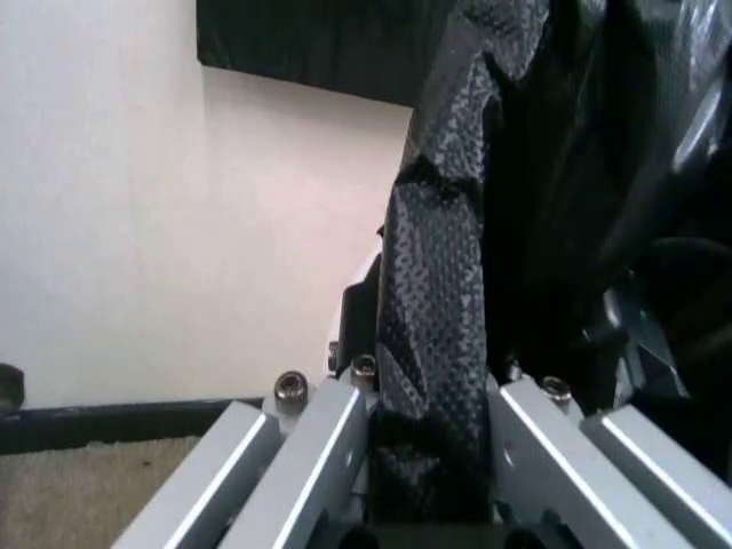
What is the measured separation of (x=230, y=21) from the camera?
0.334 metres

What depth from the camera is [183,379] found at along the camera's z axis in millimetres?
506

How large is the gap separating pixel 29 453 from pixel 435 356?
619mm

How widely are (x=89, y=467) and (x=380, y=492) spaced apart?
557 mm

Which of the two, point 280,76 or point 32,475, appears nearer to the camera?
point 280,76

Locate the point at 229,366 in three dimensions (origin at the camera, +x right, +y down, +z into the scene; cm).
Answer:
(-18.9, 9.3, 51.7)

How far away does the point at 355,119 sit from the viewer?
0.421 metres

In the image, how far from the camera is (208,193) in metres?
0.413

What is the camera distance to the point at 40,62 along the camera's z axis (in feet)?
1.066

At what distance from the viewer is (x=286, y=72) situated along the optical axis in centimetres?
36.6

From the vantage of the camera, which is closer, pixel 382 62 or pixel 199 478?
pixel 199 478

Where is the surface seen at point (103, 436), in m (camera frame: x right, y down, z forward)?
(-0.356, 0.162, 0.500)

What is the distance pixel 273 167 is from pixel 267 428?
36.6 centimetres

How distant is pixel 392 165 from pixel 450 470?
394 millimetres

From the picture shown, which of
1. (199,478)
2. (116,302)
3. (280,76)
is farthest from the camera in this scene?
(116,302)

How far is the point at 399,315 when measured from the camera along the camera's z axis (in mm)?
90

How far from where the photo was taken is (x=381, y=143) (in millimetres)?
439

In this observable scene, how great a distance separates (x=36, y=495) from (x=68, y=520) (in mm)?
51

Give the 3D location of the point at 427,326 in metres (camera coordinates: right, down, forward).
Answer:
(0.015, 0.009, 0.089)

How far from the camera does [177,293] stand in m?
0.452

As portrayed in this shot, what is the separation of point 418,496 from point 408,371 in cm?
2.1

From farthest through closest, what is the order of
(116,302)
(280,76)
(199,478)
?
(116,302) > (280,76) > (199,478)

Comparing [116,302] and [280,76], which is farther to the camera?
[116,302]
